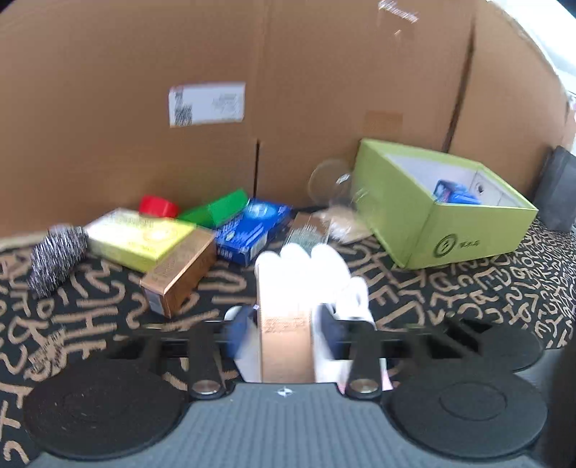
> What's the camera depth reading for the yellow box located at 140,234? Answer in mm.
~231 mm.
> distance from camera to the cardboard wall located at 288,90? Answer in mm.
~261 mm.
> camera to the steel scrubber located at 56,255 distance pls
Answer in mm.
~173 mm.
> Distance of the blue packet located at 252,225 from camera < 100 mm? Answer yes or no.
No.
> Depth reading at the spot at pixel 471,148? Answer in mm.
~398 mm.
> The green box located at 216,208 closer than 110 mm to the lens? Answer yes or no.
No.
> So is the spot at pixel 195,116 further from the camera than 300 mm, would you say? Answer yes or no.
No.
> Need to know if the spot at pixel 89,220 is further from the camera than the copper box located at 286,334. Answer yes or no.
Yes.
